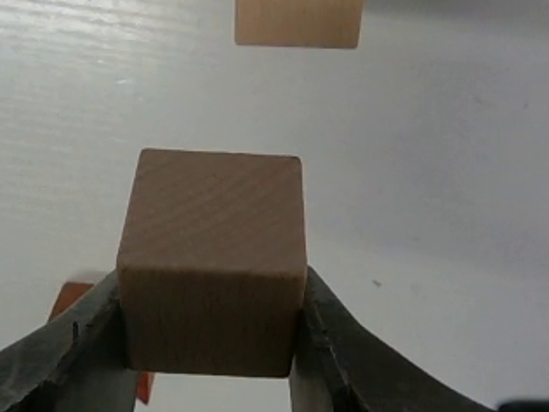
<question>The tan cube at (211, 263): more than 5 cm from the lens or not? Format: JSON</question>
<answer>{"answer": true}</answer>
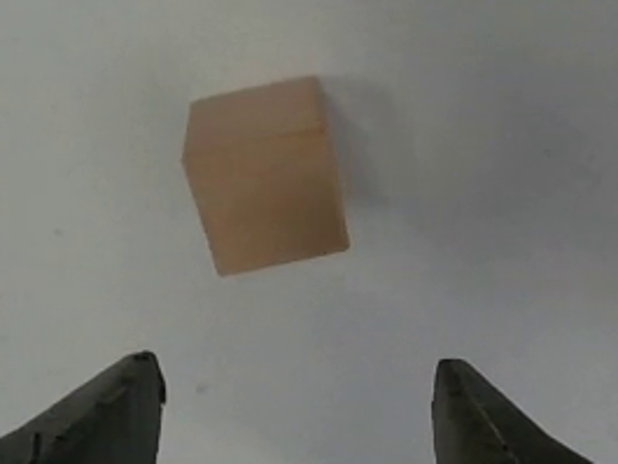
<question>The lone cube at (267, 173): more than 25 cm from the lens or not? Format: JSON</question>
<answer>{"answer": false}</answer>
